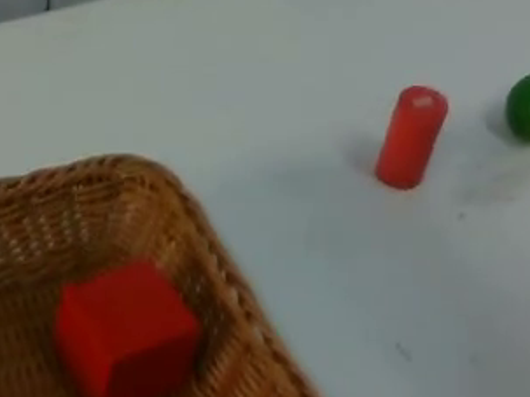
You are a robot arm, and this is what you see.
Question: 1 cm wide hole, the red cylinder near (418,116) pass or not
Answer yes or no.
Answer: No

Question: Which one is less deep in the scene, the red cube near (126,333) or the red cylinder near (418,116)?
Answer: Going with the red cube.

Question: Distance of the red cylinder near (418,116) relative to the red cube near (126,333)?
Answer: About 23.5 cm, straight-line.

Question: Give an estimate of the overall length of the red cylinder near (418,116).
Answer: Probably 6.5 cm.

